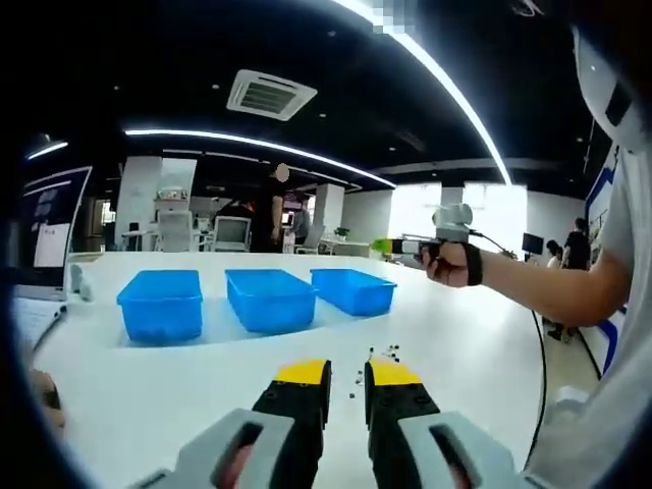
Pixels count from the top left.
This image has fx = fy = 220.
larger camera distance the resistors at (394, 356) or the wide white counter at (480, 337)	The wide white counter.
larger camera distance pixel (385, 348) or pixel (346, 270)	Pixel (346, 270).
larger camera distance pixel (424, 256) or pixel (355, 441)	Pixel (424, 256).
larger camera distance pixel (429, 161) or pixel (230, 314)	Pixel (429, 161).
